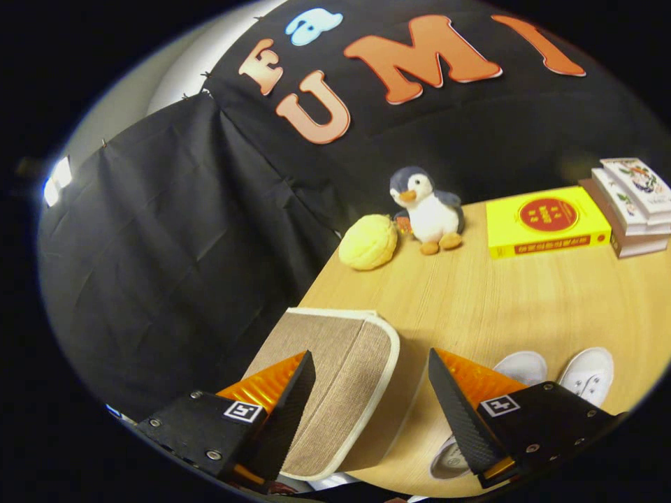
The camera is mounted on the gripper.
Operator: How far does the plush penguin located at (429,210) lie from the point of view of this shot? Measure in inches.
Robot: About 19 inches.
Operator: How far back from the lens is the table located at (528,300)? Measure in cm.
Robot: 26 centimeters or so.
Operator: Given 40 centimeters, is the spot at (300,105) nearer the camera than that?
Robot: No.
